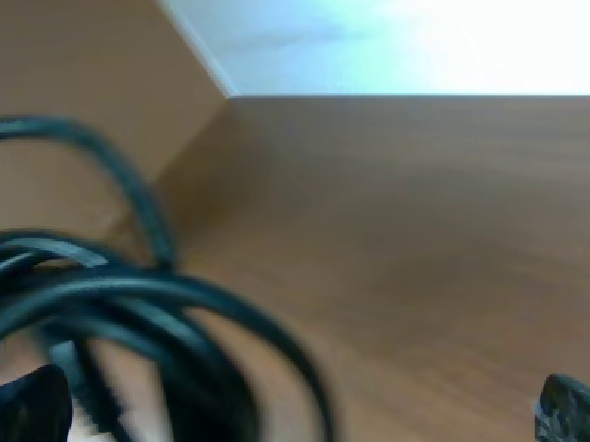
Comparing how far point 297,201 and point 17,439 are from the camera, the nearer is point 17,439.
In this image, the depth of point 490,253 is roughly 515 millimetres.
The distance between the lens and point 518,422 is 394 millimetres.
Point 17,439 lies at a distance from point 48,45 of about 968 millimetres.
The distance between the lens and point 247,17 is 869 millimetres.
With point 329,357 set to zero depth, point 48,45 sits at 354 millimetres.
